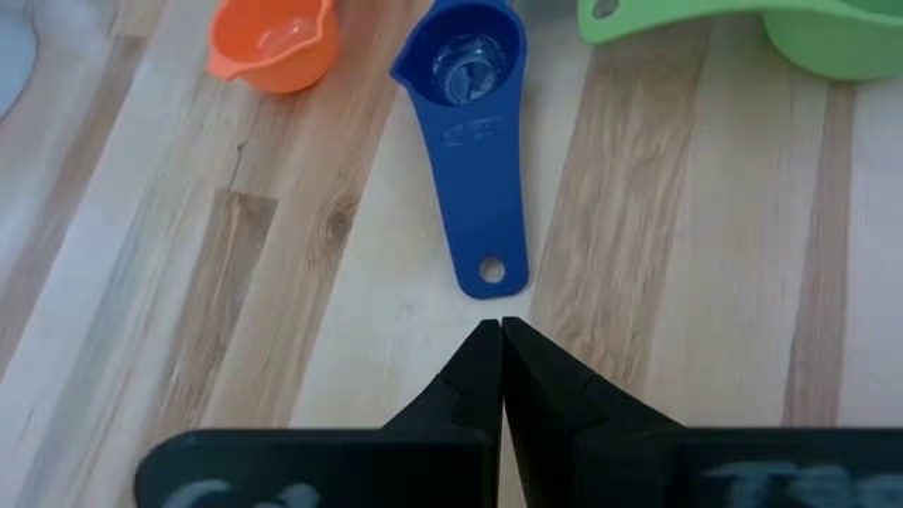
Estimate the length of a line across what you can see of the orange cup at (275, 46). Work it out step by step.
True size ≈ 5.9 cm
Opposite edges: (210, 46), (339, 46)
Size in pixels = 339 - 210 = 129 px
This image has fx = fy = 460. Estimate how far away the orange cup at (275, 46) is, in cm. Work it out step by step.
Distance from the camera = focal length × true size / size in pixels = 460 × 5.9 / 129 = 21.0 cm
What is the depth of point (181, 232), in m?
0.24
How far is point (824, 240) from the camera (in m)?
0.16
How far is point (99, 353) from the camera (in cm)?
23.2
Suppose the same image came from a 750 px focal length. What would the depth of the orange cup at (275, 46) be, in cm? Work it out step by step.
Distance from the camera = focal length × true size / size in pixels = 750 × 5.9 / 129 = 34.3 cm
